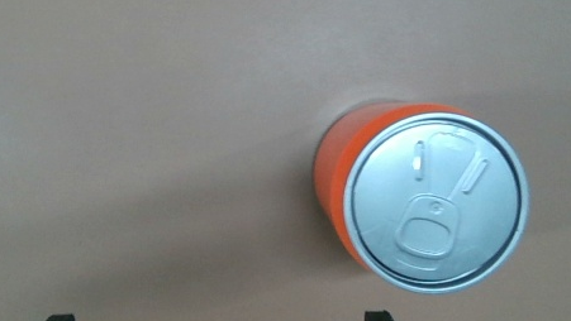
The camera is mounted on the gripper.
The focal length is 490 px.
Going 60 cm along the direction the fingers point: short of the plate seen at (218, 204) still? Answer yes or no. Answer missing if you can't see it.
missing
